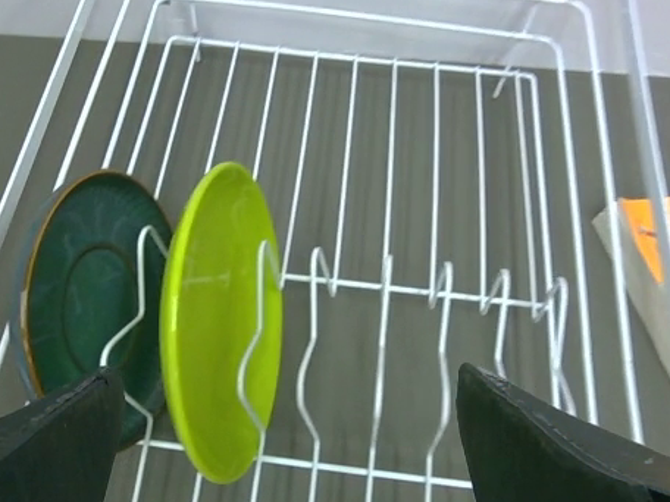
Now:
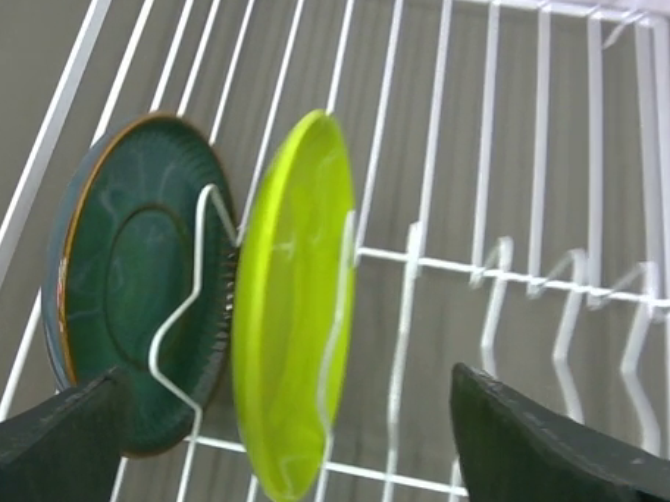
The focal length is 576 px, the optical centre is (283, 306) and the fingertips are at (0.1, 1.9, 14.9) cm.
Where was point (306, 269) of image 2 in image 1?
[238, 293]
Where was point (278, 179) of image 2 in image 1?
[186, 215]
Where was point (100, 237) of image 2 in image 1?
[56, 272]
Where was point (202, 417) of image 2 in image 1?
[153, 424]
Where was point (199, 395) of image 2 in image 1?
[151, 405]
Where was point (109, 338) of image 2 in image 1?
[69, 356]
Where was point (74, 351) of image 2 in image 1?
[39, 369]
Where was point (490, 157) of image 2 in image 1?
[396, 194]
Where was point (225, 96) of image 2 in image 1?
[168, 152]
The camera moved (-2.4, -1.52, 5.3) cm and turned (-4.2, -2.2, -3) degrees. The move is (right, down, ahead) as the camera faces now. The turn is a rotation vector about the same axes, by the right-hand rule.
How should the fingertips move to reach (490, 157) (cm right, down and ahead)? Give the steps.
In image 1: (396, 194)
Lens distortion: small
With the camera's turn undone = (396, 194) rotated by (4.2, 2.2, 3) degrees = (428, 155)
Disparity in x = 428 - 490 = -62 px
Pixels from centre = 428 - 283 = 145 px
Depth = (focal length * move right - pixels from centre * move ahead) / disparity = (576 * (-2.4) - 145 * 5.3) / (-62) = (-1382.4 - 768.5) / (-62) = -2150.9 / (-62) = 34.7 cm
Right of the camera = (x - centre x) * depth / focal length = (490 - 283) * 34.7 / 576 = 12.5 cm
Down from the camera = (y - centre y) * depth / focal length = (157 - 306) * 34.7 / 576 = -9.0 cm
Offset = (right, down, depth) - fingertips = (12.5, -9.0, 34.7) - (0.1, 1.9, 14.9) = (12.4, -10.9, 19.8) cm
Would the fingertips close on that exact spot? no
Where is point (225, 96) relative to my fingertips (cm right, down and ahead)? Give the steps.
In image 1: (168, 152)
Lens distortion: small
With the camera's turn undone = (168, 152) rotated by (4.2, 2.2, 3) degrees = (198, 102)
Disparity in x = 198 - 225 = -27 px
Pixels from centre = 198 - 283 = -85 px
Depth = (focal length * move right - pixels from centre * move ahead) / disparity = (576 * (-2.4) - (-85) * 5.3) / (-27) = (-1382.4 - (-450.5)) / (-27) = -931.9 / (-27) = 34.5 cm
Right of the camera = (x - centre x) * depth / focal length = (225 - 283) * 34.5 / 576 = -3.5 cm
Down from the camera = (y - centre y) * depth / focal length = (96 - 306) * 34.5 / 576 = -12.6 cm
Offset = (right, down, depth) - fingertips = (-3.5, -12.6, 34.5) - (0.1, 1.9, 14.9) = (-3.6, -14.5, 19.6) cm
Would the fingertips close on that exact spot? no
